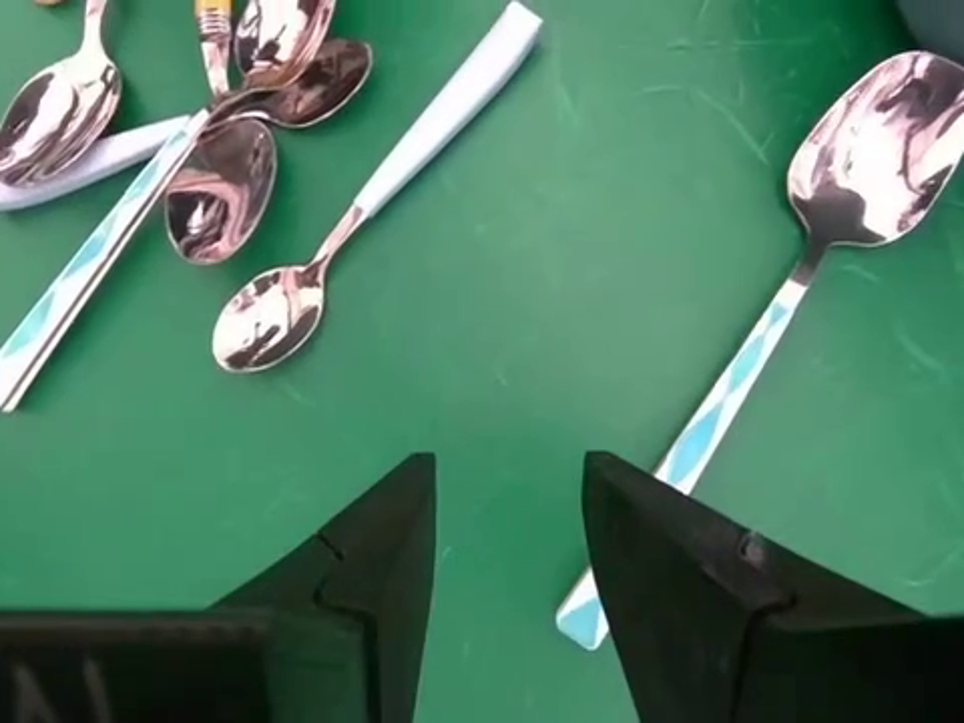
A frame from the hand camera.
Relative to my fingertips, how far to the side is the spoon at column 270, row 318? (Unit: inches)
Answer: left: 2.7 in
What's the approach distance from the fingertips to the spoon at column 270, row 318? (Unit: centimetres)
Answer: 11.2 cm
